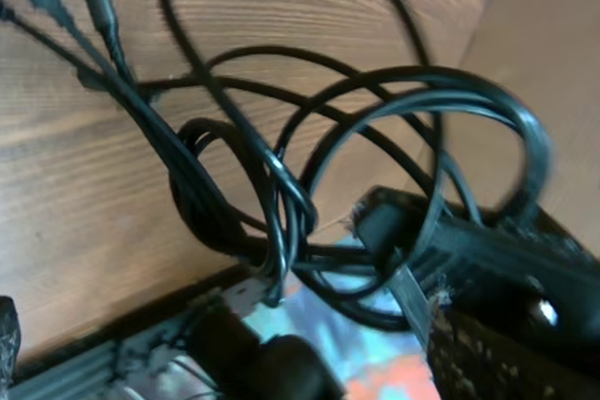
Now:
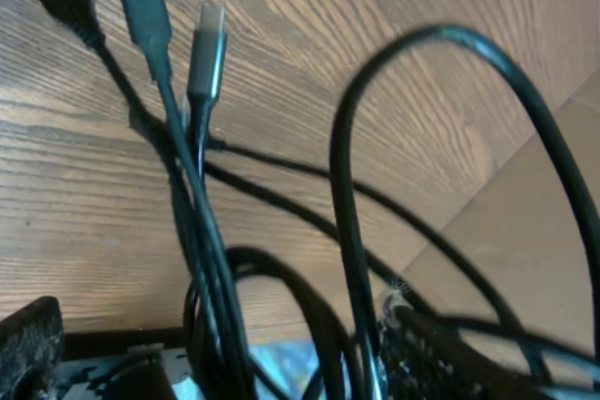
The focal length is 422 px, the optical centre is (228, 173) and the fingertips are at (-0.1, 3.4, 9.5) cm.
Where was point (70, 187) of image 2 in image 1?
[58, 188]
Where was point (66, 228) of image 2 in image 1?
[76, 225]
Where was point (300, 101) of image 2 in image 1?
[241, 13]
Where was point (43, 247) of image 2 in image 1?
[64, 250]
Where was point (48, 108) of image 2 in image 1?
out of view
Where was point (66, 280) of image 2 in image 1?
[101, 268]
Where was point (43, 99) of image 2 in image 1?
out of view
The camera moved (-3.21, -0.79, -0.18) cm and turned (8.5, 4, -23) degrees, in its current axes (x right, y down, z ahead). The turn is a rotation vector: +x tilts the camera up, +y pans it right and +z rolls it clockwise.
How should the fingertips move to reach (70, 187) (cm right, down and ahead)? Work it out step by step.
Same point in image 1: (58, 188)
Lens distortion: small
Without the rotation = (58, 188) rotated by (-8.5, -4, 23) degrees = (18, 175)
Parallax in x = 18 - 70 = -52 px
Pixels from centre = 18 - 228 = -210 px
Depth = (focal length * move right - pixels from centre * move ahead) / parallax = (422 * (-3.21) - (-210) * (-0.18)) / (-52) = (-1354.62 - 37.8) / (-52) = -1392.42 / (-52) = 26.8 cm
Right of the camera = (x - centre x) * depth / focal length = (70 - 228) * 26.8 / 422 = -10.0 cm
Down from the camera = (y - centre y) * depth / focal length = (187 - 173) * 26.8 / 422 = 0.9 cm
From the fingertips = (right, down, depth) - fingertips = (-10.0, 0.9, 26.8) - (-0.1, 3.4, 9.5) = (-9.9, -2.5, 17.3) cm
Would closing now pinch that exact spot? no
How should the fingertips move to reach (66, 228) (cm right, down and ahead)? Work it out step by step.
Same point in image 1: (76, 225)
Lens distortion: small
Without the rotation = (76, 225) rotated by (-8.5, -4, 23) degrees = (18, 217)
Parallax in x = 18 - 66 = -48 px
Pixels from centre = 18 - 228 = -210 px
Depth = (focal length * move right - pixels from centre * move ahead) / parallax = (422 * (-3.21) - (-210) * (-0.18)) / (-48) = (-1354.62 - 37.8) / (-48) = -1392.42 / (-48) = 29.0 cm
Right of the camera = (x - centre x) * depth / focal length = (66 - 228) * 29.0 / 422 = -11.1 cm
Down from the camera = (y - centre y) * depth / focal length = (228 - 173) * 29.0 / 422 = 3.8 cm
From the fingertips = (right, down, depth) - fingertips = (-11.1, 3.8, 29.0) - (-0.1, 3.4, 9.5) = (-11.0, 0.4, 19.5) cm
Would closing now pinch that exact spot? no
